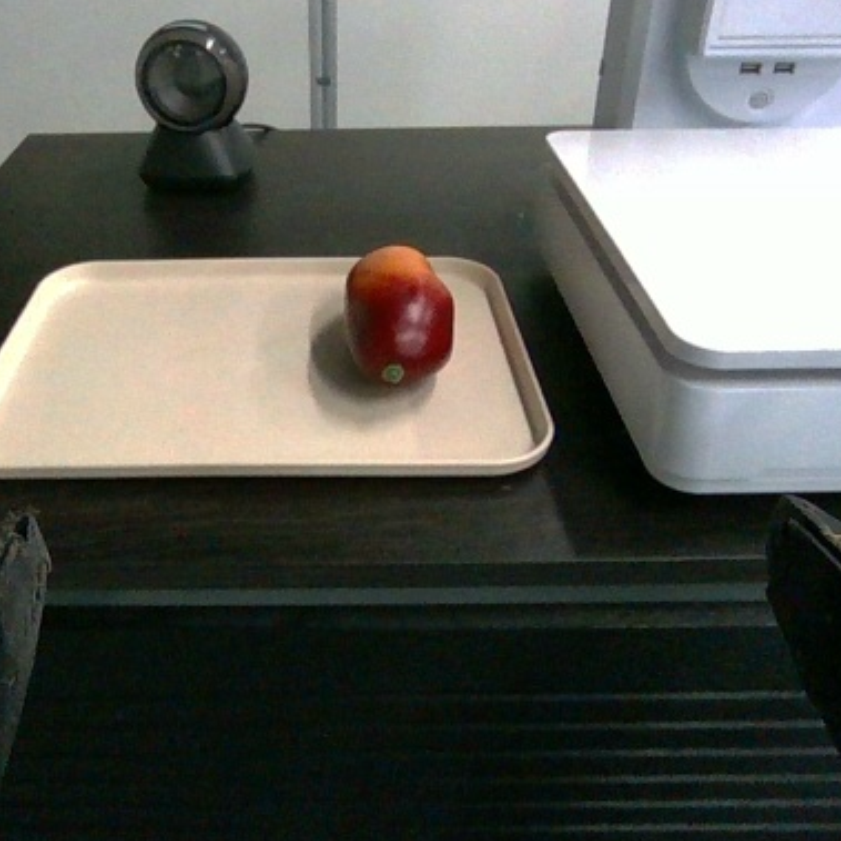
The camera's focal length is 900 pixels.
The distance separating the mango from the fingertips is 14.5 inches.
